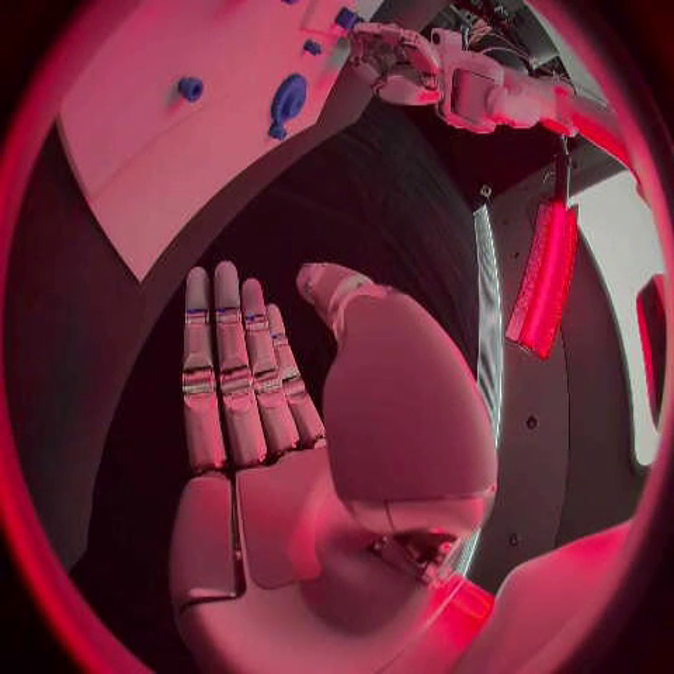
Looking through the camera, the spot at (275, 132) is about 19.8 cm away.
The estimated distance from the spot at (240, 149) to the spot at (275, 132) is 5.8 cm.
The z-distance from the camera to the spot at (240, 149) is 17.7 cm.
